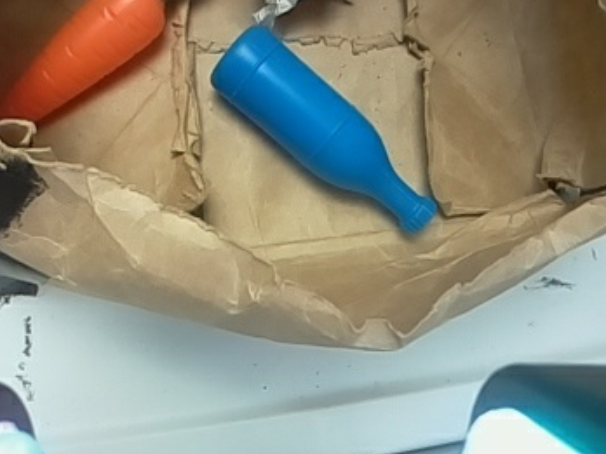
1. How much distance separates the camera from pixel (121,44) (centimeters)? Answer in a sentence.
Pixel (121,44) has a depth from the camera of 23.1 centimeters.
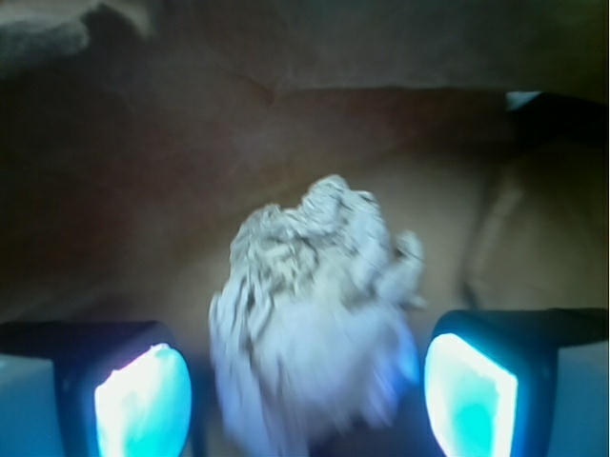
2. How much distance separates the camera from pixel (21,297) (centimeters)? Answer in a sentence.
Pixel (21,297) has a depth from the camera of 10.2 centimeters.
